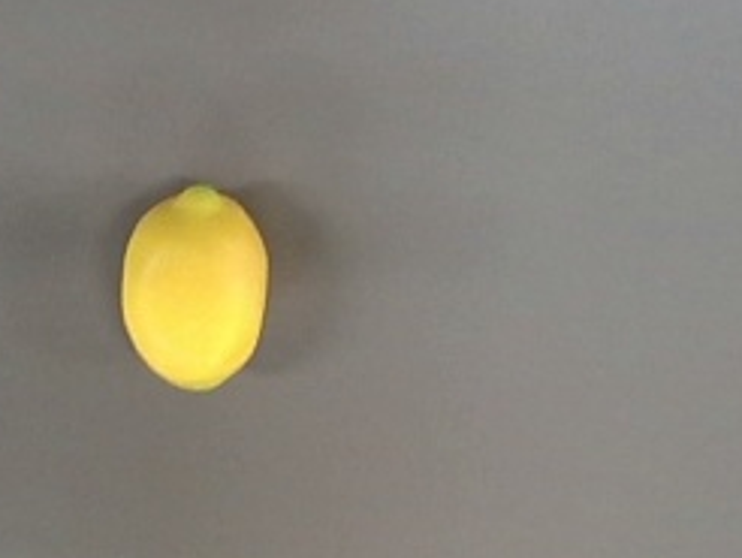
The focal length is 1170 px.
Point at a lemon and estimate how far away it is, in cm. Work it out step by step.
Location: (197, 254)
Edge pixels: (194, 188), (194, 390)
Span in pixels = 390 - 188 = 202 px
Physical span ≈ 8.7 cm
Depth = focal length × physical span / span in pixels = 1170 × 8.7 / 202 = 50.4 cm
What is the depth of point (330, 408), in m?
0.560
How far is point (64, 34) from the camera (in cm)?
51.1
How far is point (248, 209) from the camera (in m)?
0.532
